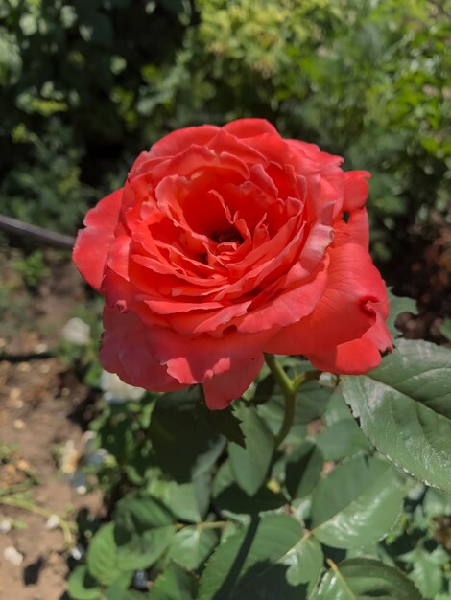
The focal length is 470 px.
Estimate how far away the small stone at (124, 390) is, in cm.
34.0
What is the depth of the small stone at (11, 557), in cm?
53.0
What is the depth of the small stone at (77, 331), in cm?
58.0
